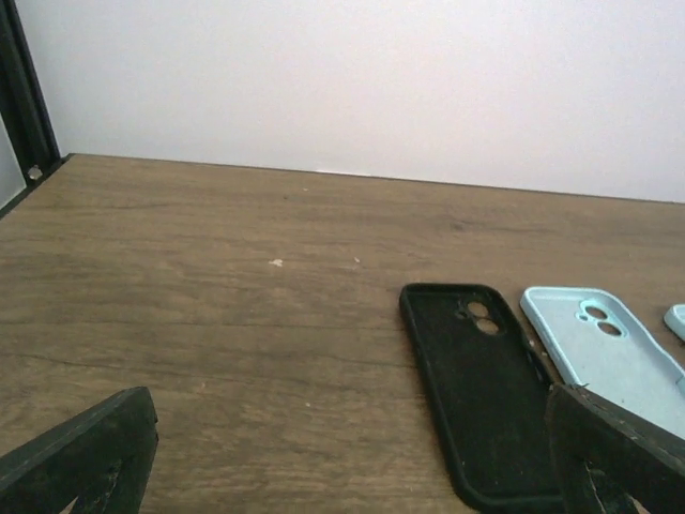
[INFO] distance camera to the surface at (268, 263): 316 millimeters
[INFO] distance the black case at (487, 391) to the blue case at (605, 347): 105 millimeters
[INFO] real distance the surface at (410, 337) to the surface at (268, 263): 121 millimeters
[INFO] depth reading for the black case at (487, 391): 239 millimeters
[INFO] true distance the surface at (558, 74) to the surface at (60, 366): 511 millimeters
